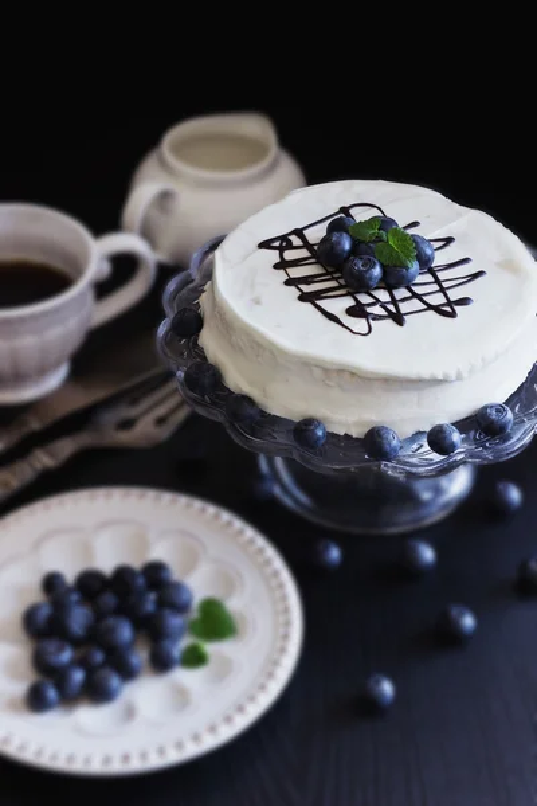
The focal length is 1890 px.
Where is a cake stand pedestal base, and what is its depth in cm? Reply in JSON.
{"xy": [367, 496], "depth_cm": 94.2}
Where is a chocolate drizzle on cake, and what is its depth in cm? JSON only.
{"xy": [373, 298], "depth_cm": 82.4}
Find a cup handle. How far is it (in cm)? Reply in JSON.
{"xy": [134, 284], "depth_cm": 100.1}
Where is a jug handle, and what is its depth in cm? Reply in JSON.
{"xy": [144, 203], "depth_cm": 99.8}
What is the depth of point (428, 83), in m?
1.127
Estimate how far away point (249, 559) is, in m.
0.883
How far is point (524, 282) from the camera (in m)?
0.838
